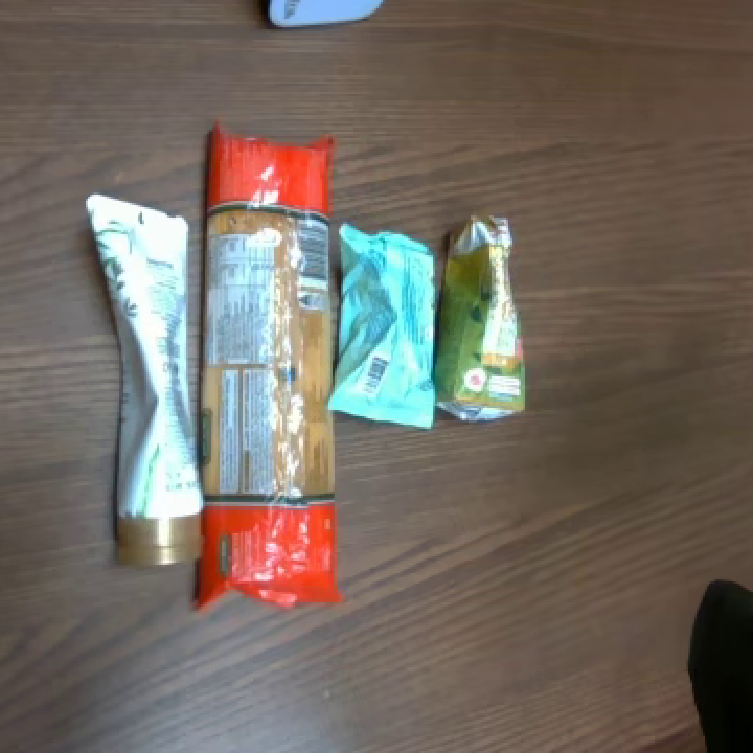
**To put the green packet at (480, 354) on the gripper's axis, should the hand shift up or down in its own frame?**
Down.

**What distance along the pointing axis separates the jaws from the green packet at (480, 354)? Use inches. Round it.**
~13 inches.

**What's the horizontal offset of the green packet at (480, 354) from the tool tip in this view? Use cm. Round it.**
Right by 10 centimeters.

